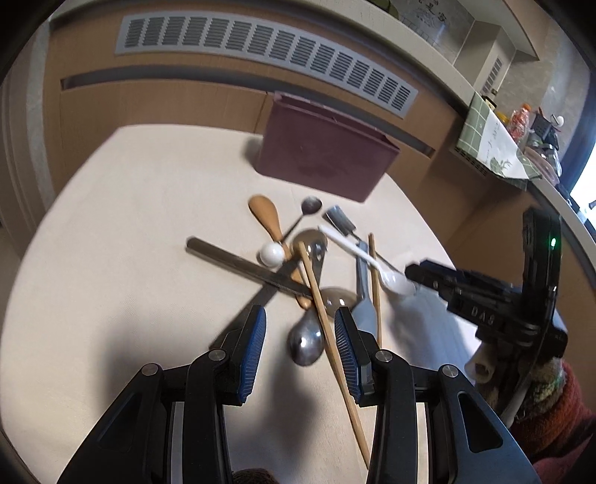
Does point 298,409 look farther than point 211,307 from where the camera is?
No

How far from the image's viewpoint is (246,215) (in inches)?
9.33

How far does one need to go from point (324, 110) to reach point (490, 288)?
1.049ft

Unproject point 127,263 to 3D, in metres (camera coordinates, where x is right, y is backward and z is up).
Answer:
(-0.140, -0.149, -0.010)

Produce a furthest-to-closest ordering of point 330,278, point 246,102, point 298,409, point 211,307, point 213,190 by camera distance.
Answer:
point 246,102
point 213,190
point 330,278
point 211,307
point 298,409

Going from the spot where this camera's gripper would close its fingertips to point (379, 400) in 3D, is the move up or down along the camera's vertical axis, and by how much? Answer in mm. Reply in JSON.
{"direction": "down", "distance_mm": 17}

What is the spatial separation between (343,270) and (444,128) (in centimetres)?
50.1

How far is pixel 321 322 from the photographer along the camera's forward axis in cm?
17.3

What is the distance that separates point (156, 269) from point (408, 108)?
53.2 centimetres

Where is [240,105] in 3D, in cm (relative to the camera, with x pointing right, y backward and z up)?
(-10.4, -33.8, 25.9)

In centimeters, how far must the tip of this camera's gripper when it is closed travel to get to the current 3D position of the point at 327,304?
6.0

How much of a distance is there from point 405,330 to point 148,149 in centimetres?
40.3

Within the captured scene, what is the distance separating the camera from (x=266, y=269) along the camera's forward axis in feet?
0.62

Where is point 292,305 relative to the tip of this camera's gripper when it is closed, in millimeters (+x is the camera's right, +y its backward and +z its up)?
(-5, -54, -10)

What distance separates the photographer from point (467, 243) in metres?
0.74

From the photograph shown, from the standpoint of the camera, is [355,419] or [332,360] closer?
[355,419]

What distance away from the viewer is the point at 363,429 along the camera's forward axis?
12.8 cm

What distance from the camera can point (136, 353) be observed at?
11.2 centimetres

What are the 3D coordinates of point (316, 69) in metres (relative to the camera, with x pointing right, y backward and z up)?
(0.031, -0.307, 0.318)

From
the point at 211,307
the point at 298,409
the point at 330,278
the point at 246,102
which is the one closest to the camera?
the point at 298,409

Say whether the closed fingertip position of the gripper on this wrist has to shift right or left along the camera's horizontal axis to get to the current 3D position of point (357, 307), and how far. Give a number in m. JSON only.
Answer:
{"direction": "right", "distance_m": 0.050}

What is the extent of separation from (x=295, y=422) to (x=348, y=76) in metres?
0.49

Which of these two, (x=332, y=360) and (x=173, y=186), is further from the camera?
(x=173, y=186)

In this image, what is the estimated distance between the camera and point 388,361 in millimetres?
72

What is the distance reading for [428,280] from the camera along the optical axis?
7.27 inches

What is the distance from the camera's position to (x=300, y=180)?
30.9 centimetres

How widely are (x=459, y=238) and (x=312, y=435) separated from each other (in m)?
0.95
